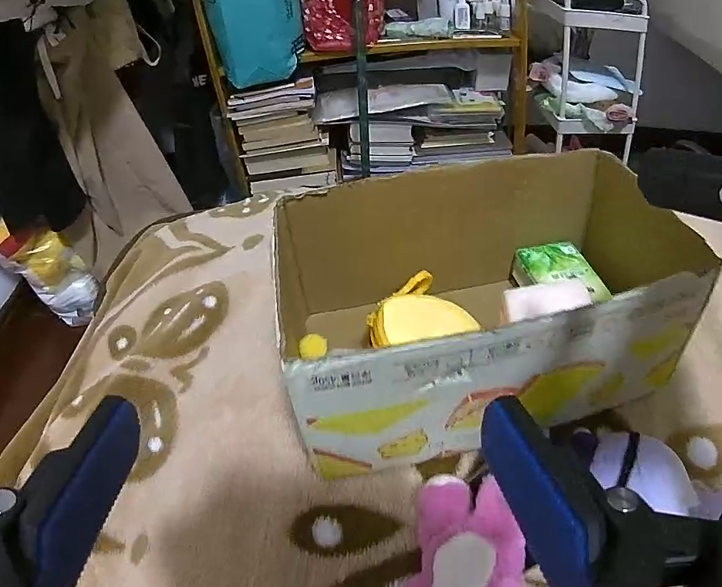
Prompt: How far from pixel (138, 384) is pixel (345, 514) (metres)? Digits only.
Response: 0.20

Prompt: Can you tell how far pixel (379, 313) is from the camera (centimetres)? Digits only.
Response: 29

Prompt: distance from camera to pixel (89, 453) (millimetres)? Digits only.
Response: 80

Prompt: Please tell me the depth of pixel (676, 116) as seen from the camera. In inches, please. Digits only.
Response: 49

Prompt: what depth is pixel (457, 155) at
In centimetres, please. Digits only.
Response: 110

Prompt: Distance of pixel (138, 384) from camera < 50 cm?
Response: yep

